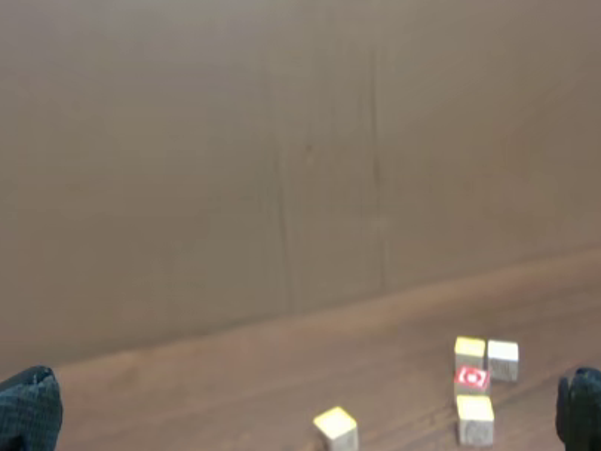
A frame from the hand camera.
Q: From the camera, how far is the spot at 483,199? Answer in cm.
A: Approximately 74.2 centimeters.
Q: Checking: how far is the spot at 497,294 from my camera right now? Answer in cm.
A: Approximately 69.3 centimeters.
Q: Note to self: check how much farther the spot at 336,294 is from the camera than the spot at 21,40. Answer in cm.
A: Approximately 17.8 centimeters.
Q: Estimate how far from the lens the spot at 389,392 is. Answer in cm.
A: Approximately 51.9 centimeters.
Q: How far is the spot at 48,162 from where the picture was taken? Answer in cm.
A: Approximately 58.6 centimeters.
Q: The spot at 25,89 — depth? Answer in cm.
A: Approximately 55.9 centimeters.
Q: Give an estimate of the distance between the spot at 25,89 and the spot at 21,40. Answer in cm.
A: Approximately 5.4 centimeters.
